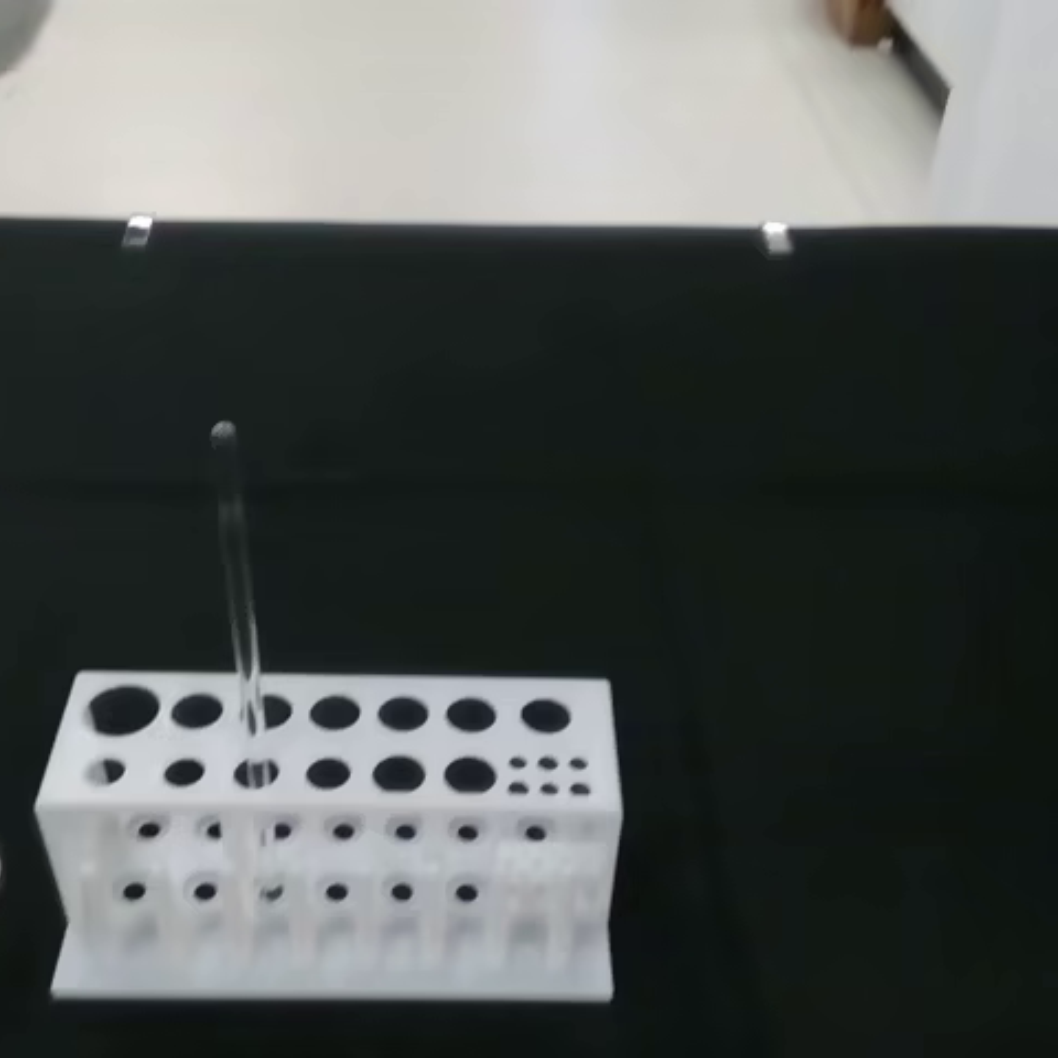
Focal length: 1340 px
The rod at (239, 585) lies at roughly 50 centimetres from the camera.
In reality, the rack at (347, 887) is 13 centimetres wide.
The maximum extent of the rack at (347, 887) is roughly 23 centimetres.
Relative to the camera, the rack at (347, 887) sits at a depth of 59 centimetres.
